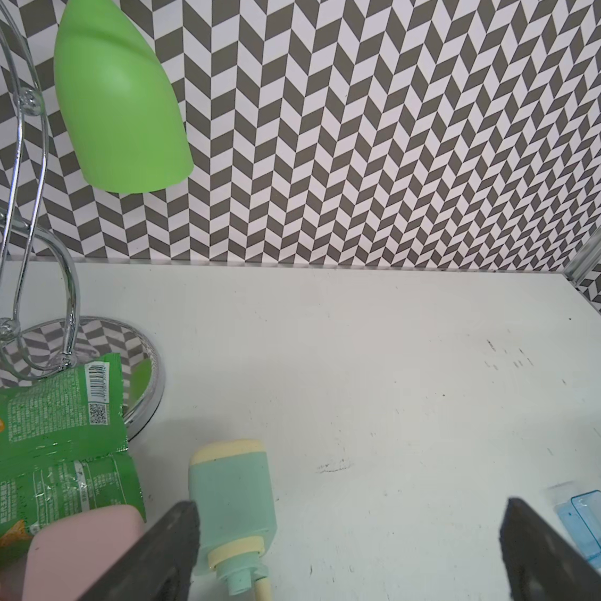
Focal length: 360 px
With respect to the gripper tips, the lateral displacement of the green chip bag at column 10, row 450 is 21.9cm to the left.
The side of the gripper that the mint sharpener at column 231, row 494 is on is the left.
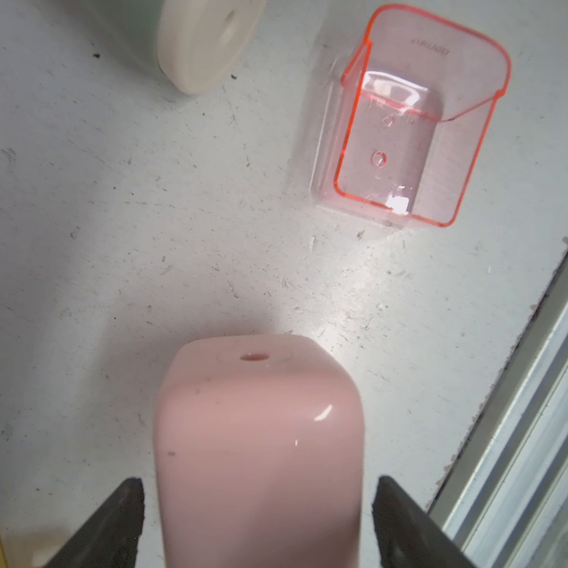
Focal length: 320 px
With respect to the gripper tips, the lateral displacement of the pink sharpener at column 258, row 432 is 0.4cm to the right.
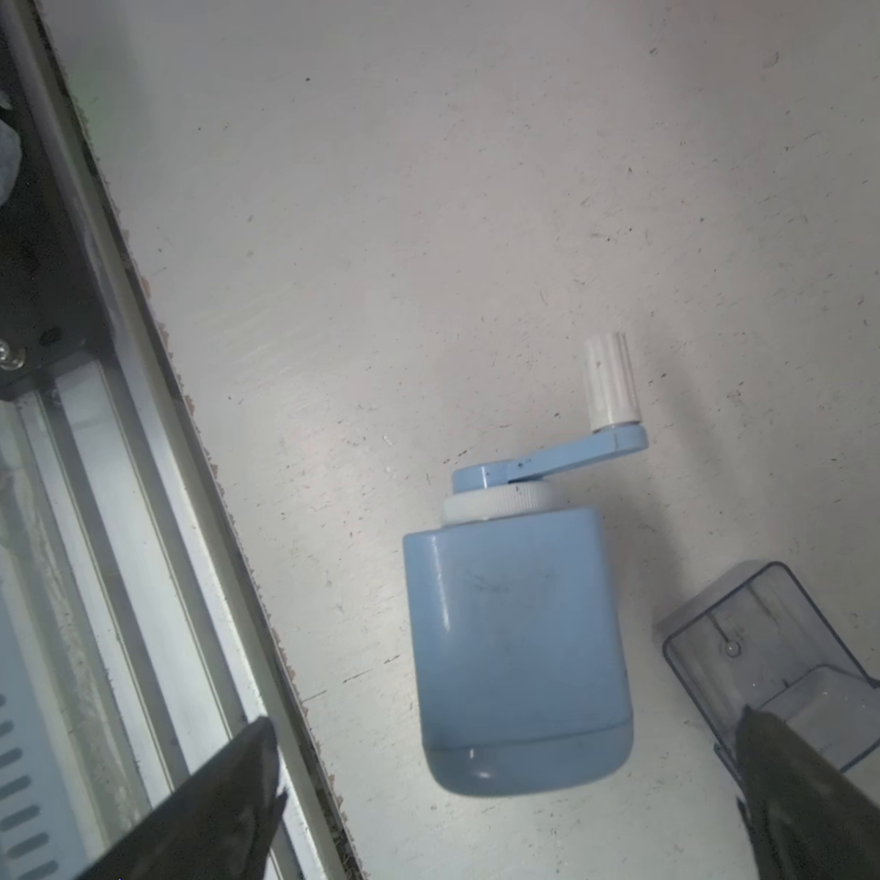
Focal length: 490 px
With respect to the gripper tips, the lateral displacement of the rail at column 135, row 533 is 14.2cm to the left.
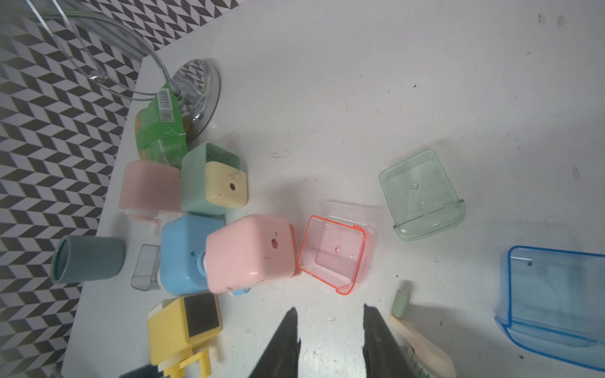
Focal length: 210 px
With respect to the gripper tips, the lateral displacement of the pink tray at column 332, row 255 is 1.4cm to the right.
